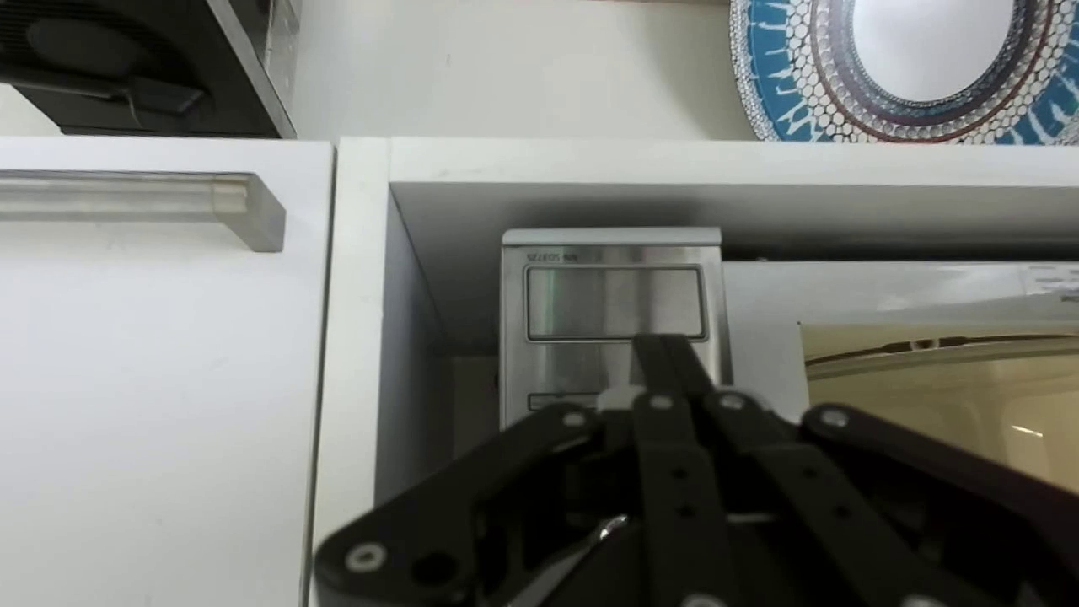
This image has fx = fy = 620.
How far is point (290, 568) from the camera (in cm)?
19.6
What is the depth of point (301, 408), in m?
0.208
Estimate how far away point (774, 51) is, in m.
0.621
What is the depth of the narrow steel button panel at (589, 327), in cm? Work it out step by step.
True size ~ 8.2 cm
Edge pixels: (501, 328), (719, 326)
Apparent size = sqrt((719 - 501)**2 + (328 - 326)**2) = 218 px
Depth = focal length * true size / apparent size = 620 * 8.2 / 218 = 23.3 cm
